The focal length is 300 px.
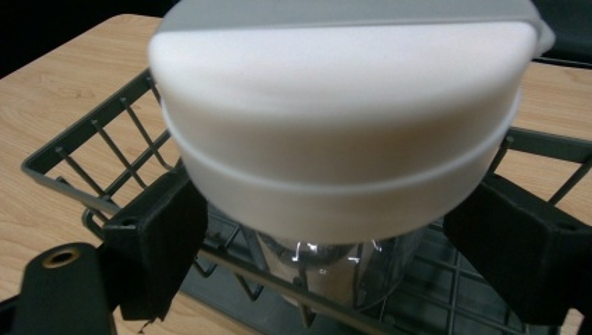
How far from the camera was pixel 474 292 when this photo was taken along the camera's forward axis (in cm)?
16.2

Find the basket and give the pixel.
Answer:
(90, 148)

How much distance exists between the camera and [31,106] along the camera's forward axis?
34.5 cm

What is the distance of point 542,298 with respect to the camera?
2.54 inches

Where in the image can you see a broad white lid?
[342, 133]

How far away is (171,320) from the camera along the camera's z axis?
179mm

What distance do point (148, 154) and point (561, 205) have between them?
0.275m

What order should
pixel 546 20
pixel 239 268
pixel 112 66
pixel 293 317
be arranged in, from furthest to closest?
pixel 546 20 → pixel 112 66 → pixel 293 317 → pixel 239 268

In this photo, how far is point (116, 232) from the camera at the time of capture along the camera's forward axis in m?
0.061

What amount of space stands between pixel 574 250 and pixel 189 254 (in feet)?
0.286

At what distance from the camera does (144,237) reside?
0.062m

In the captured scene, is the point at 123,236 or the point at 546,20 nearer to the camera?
the point at 123,236

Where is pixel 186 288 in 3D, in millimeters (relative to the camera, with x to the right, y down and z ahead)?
(-64, 72, 178)

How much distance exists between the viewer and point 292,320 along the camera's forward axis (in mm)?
161

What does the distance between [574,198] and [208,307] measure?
253 mm

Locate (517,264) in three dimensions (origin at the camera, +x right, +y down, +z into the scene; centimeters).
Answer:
(5.1, 2.2, 6.9)

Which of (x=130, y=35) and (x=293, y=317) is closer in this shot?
(x=293, y=317)

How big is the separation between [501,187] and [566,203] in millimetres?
187

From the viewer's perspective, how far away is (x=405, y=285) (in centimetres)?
16.7
